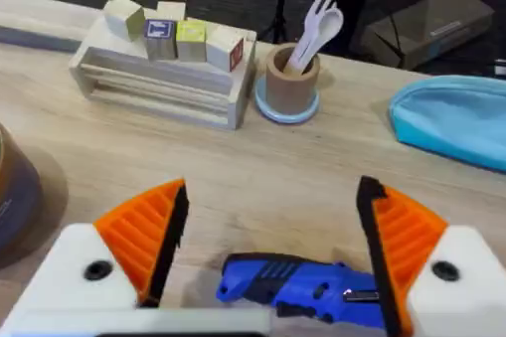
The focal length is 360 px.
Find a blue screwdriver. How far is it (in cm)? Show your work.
Location: (299, 289)
Opposite edges: (300, 315), (307, 260)
Size in pixels = sqrt((307 - 300)^2 + (315 - 260)^2) = 55 px
True size ≈ 4.7 cm
Distance from the camera = focal length * true size / size in pixels = 360 * 4.7 / 55 = 30.8 cm
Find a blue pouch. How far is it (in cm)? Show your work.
Location: (488, 114)
Opposite edges: (476, 165), (496, 79)
Size in pixels = sqrt((496 - 476)^2 + (165 - 79)^2) = 88 px
True size ≈ 10.1 cm
Distance from the camera = focal length * true size / size in pixels = 360 * 10.1 / 88 = 41.3 cm
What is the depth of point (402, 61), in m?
1.600
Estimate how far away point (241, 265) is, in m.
0.320
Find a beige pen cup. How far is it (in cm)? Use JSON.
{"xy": [291, 84], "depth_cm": 38.6}
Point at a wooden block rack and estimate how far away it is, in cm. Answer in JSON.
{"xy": [165, 64], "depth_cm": 39.7}
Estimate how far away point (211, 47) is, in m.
0.382
